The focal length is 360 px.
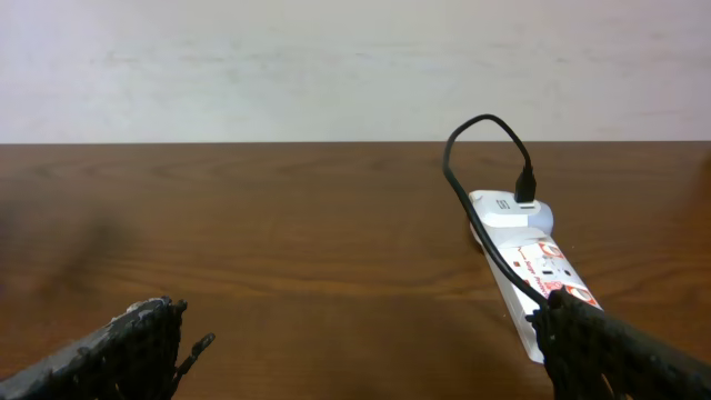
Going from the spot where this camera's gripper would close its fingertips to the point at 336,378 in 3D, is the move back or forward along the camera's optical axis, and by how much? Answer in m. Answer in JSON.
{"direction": "forward", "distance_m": 0.166}

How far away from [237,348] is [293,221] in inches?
6.77

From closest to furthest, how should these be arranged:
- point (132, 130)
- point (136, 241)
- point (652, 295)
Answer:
point (652, 295)
point (136, 241)
point (132, 130)

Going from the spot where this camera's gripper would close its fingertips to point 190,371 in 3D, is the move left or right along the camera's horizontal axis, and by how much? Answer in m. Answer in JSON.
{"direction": "left", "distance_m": 0.121}

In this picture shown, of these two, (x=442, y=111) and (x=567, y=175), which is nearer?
(x=567, y=175)

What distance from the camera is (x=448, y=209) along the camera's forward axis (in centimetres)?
44.2

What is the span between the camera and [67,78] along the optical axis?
22.98 inches

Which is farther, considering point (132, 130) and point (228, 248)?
point (132, 130)

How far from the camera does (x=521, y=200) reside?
1.121ft

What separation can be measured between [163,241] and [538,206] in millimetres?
396

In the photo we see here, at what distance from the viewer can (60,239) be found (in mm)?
413

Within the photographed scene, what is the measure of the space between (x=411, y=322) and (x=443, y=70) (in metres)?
0.409

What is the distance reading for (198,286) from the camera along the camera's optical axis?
13.52 inches

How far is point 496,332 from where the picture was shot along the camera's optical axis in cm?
29.0

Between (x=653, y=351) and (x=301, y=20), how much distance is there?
1.850 feet

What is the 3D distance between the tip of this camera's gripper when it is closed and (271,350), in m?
0.215

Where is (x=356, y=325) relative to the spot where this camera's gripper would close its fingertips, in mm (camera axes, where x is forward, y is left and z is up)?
(205, -3, -71)

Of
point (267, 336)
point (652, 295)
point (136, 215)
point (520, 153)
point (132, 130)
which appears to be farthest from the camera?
point (132, 130)

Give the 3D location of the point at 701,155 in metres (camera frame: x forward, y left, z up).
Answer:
(0.556, -0.543, 0.067)

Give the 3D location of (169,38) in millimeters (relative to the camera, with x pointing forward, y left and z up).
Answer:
(546, 279, 244)

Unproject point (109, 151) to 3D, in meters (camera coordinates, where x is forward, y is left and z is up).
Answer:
(0.625, 0.424, 0.081)

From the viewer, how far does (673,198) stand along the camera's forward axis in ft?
1.491

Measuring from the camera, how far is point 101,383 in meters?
0.064

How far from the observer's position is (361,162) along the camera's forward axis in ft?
1.831

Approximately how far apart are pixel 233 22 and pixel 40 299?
1.391ft

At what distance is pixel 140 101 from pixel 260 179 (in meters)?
0.271

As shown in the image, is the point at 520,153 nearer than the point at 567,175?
No
